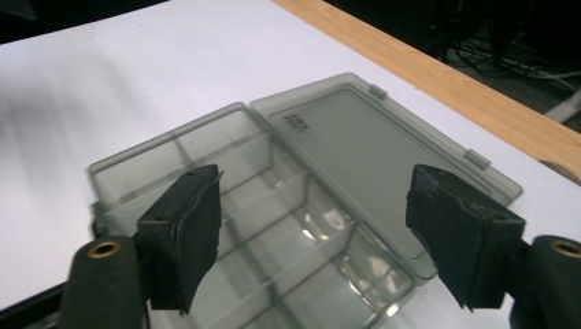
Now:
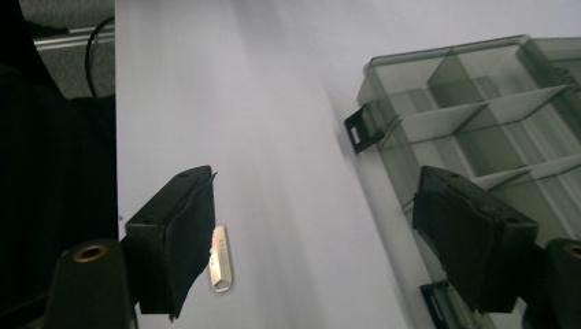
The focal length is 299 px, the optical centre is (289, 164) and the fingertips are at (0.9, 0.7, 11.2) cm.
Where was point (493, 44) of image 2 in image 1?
[214, 117]
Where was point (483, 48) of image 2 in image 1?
[203, 124]
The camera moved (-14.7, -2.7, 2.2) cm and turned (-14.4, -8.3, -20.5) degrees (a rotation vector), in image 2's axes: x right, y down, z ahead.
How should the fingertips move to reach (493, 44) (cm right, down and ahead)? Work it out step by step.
Same point in image 1: (214, 117)
Lens distortion: small
Corrected for the turn = (214, 117) rotated by (14.4, 8.3, 20.5) degrees = (290, 21)
Parallax in x = 290 − 493 = -203 px
Pixels from centre = 290 − 289 = 1 px
Depth = (focal length × move right − pixels from centre × move ahead) / parallax = (299 × (-14.7) − 1 × 2.2) / (-203) = (-4395.3 − 2.2) / (-203) = -4397.5 / (-203) = 21.7 cm
Right of the camera ≈ 15.0 cm
Down from the camera ≈ -8.8 cm
Offset = (right, down, depth) − fingertips = (15.0, -8.8, 21.7) − (0.9, 0.7, 11.2) = (14.1, -9.5, 10.5) cm
Between the fingers? no
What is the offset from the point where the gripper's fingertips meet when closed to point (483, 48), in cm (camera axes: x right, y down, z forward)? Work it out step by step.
Same point in image 1: (203, 124)
Lens distortion: small
Corrected for the turn = (203, 124) rotated by (14.4, 8.3, 20.5) degrees = (277, 25)
Parallax in x = 277 − 483 = -206 px
Pixels from centre = 277 − 289 = -12 px
Depth = (focal length × move right − pixels from centre × move ahead) / parallax = (299 × (-14.7) − (-12) × 2.2) / (-206) = (-4395.3 − (-26.4)) / (-206) = -4368.9 / (-206) = 21.2 cm
Right of the camera = (x − centre x) × depth / focal length = (483 − 289) × 21.2 / 299 = 13.8 cm
Down from the camera = (y − centre y) × depth / focal length = (48 − 164) × 21.2 / 299 = -8.2 cm
Offset = (right, down, depth) − fingertips = (13.8, -8.2, 21.2) − (0.9, 0.7, 11.2) = (12.9, -8.9, 10.0) cm
Between the fingers? no
